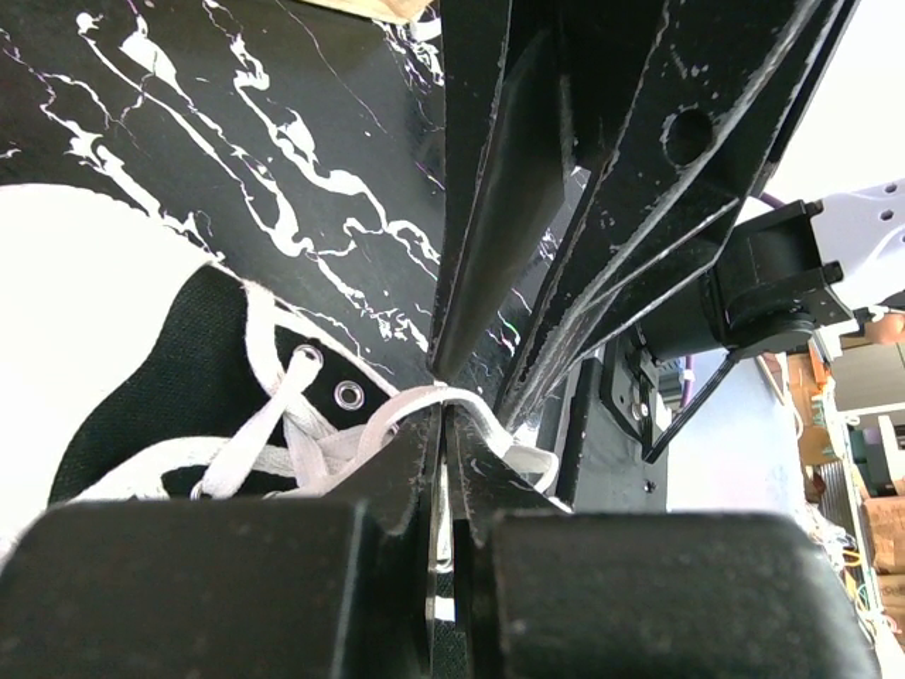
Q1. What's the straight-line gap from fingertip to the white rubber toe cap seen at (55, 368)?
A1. 3.5 inches.

